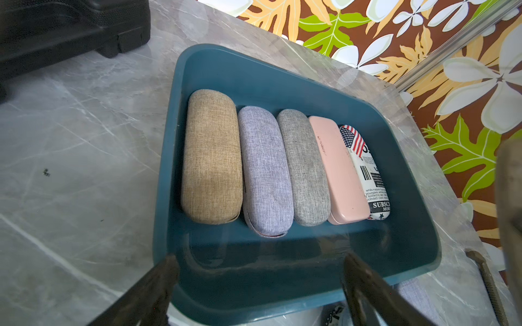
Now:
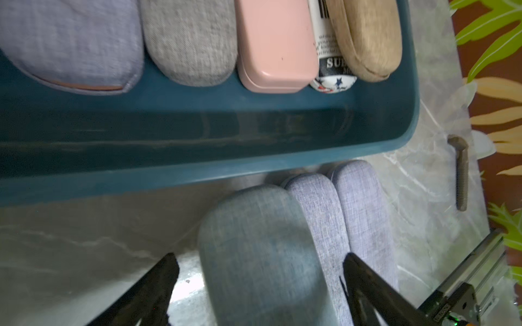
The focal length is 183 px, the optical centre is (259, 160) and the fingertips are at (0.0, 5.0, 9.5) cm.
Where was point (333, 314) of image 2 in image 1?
out of view
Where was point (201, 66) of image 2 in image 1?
[318, 219]
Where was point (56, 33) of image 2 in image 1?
[275, 215]
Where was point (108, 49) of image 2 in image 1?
[287, 217]
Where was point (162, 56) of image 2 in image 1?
[302, 215]
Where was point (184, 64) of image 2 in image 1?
[311, 218]
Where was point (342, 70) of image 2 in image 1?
[382, 209]
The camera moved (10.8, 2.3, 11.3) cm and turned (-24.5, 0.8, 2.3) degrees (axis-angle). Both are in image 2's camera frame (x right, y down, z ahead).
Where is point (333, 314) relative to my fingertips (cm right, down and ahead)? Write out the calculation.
In image 1: out of view, so can't triangulate
Depth by eye ≈ 9.7 cm
Right of the camera ≈ 4.0 cm
Down from the camera ≈ 7.6 cm
From the fingertips = (right, down, depth) - fingertips = (4.0, 7.6, 9.7) - (0.0, 5.0, 9.5) = (4.0, 2.6, 0.2) cm
Between the fingers? no
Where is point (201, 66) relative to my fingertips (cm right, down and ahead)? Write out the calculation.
In image 1: (318, 219)
Lens distortion: small
Without the rotation = (318, 219) rotated by (24.5, -0.8, -2.3) degrees = (314, 136)
Shift in x = 314 - 201 = 113 px
Pixels from centre = 314 - 259 = 55 px
Depth = (focal length × move right - pixels from centre × move ahead) / shift = (183 × 10.8 - 55 × 11.3) / 113 = (1976.4 - 621.5) / 113 = 1354.9 / 113 = 12.0 cm
Right of the camera ≈ -3.8 cm
Down from the camera ≈ -5.8 cm
From the fingertips = (right, down, depth) - fingertips = (-3.8, -5.8, 12.0) - (0.0, 5.0, 9.5) = (-3.8, -10.8, 2.5) cm
Between the fingers? no
